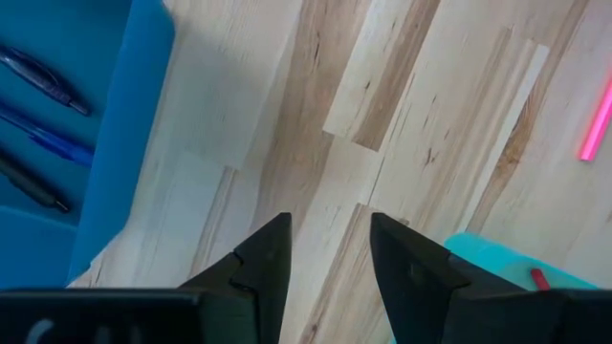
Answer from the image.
### Left of the end effector or right of it, where's the black pen at (x=24, y=181)?
Options: right | left
left

### how do i move the hand so it points straight at the blue bin at (x=100, y=39), left/right and up/down
Options: right: 15 centimetres and up: 7 centimetres | left: 15 centimetres and down: 7 centimetres | right: 15 centimetres and down: 7 centimetres | left: 15 centimetres and up: 7 centimetres
left: 15 centimetres and up: 7 centimetres

### Before grasping the pink pencil, should you move the gripper right?
Options: Yes | No
Yes

